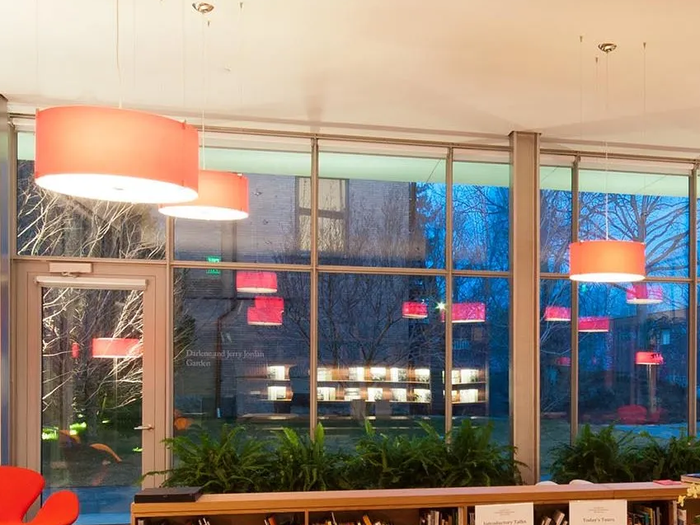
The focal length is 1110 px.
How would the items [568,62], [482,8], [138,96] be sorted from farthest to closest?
[138,96] → [568,62] → [482,8]

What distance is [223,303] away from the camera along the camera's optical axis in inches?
403

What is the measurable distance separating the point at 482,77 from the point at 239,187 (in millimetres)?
2228

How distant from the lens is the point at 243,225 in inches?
406

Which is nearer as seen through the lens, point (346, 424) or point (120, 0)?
point (120, 0)

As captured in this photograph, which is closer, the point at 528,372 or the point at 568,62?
the point at 568,62

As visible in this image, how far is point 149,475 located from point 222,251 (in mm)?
1986

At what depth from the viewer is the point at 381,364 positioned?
1031 cm

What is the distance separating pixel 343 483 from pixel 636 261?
289 cm

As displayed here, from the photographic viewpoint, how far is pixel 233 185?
6798 mm

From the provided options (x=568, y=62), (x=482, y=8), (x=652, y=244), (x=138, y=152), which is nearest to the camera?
(x=138, y=152)

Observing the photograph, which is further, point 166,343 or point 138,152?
point 166,343

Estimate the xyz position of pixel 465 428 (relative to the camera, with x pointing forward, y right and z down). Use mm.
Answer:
(9500, 1000, 1405)

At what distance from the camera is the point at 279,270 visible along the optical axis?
10.2 m

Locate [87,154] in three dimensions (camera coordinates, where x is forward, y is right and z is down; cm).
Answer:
(371, -80, -35)

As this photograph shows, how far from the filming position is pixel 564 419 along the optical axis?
1047cm

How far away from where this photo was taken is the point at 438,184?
1046cm

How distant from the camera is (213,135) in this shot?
10.3m

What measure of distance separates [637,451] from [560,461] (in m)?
0.70

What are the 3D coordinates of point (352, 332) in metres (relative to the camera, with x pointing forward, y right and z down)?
(10.31, 0.06, 0.63)

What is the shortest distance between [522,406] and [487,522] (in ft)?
20.9

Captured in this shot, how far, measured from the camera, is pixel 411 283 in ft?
34.0

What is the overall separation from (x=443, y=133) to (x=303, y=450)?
3231 millimetres
